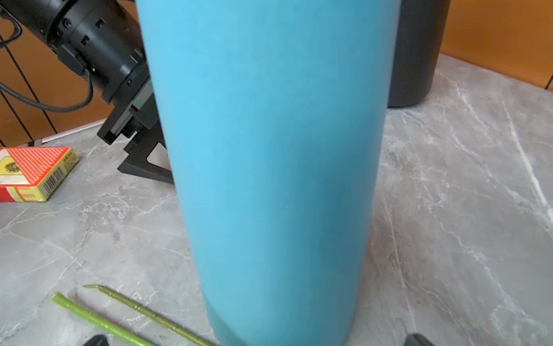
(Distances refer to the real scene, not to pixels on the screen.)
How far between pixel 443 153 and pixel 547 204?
0.295 feet

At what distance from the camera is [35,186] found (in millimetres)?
283

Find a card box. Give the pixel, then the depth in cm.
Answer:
(20,175), 29.6 cm

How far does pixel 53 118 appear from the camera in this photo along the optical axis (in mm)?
443

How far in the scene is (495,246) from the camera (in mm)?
240

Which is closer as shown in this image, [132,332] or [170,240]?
[132,332]

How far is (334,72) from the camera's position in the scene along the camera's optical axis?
0.080 metres

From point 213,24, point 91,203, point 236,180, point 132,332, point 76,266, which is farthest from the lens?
point 91,203

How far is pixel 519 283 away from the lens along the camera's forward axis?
0.218m

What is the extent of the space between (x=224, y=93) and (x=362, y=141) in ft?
0.155

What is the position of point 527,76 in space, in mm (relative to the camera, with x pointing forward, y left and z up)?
(462, -361, 130)

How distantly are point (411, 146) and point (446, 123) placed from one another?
0.216 feet

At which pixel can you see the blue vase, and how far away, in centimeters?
(268, 152), 8.7 centimeters

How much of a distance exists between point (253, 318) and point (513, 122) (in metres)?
0.374

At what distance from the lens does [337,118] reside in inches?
3.44

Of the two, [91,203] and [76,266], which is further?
[91,203]

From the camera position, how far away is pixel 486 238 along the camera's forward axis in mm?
245

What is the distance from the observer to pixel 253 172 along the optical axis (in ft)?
0.297

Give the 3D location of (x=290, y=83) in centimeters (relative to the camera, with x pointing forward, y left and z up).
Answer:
(7.7, -0.3, 2.1)
